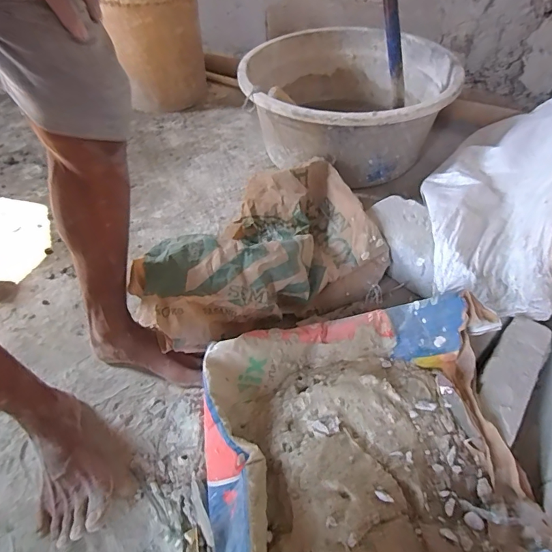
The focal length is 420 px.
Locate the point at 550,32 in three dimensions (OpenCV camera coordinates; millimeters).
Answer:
(809, -719, 1253)

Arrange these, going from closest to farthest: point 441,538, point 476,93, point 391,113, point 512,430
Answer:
point 441,538, point 512,430, point 391,113, point 476,93

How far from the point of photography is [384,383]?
1.946 ft

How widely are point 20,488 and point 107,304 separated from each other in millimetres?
287

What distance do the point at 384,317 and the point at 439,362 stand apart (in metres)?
0.102

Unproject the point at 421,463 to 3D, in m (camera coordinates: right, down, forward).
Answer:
(0.181, 0.234, 0.528)

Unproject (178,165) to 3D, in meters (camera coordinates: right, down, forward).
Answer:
(-0.271, -0.307, 1.185)

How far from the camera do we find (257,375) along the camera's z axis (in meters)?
0.608

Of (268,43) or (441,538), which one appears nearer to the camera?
(441,538)

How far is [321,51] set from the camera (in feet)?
4.182

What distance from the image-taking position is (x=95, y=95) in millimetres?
408

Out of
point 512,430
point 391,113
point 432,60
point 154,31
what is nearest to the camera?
point 512,430

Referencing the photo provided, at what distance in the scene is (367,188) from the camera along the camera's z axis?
1072mm

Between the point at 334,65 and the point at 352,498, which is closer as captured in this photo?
the point at 352,498

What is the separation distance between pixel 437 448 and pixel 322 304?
33.7cm

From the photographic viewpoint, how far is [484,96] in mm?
1413

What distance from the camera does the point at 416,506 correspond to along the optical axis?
0.487 metres

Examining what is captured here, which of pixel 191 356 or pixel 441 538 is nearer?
pixel 441 538

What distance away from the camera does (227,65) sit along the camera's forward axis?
1545mm

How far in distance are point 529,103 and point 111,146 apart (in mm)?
1415

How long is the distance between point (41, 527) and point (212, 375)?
297 millimetres

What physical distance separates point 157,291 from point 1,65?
1.066 feet

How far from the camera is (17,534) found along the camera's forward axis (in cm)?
57.1
